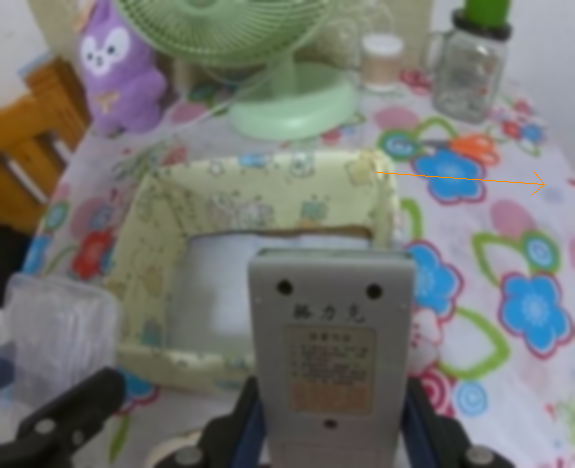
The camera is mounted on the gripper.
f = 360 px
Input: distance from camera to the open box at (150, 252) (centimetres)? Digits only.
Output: 27.2
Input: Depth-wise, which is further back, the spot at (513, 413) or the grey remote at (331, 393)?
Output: spot at (513, 413)
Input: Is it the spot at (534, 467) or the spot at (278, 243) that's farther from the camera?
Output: spot at (278, 243)
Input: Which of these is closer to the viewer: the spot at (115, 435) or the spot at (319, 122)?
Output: spot at (115, 435)
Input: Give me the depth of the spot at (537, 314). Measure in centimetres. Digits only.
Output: 25.7
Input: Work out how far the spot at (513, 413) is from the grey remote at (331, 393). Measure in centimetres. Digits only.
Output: 22.1
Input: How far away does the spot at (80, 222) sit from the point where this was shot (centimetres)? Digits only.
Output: 41.1
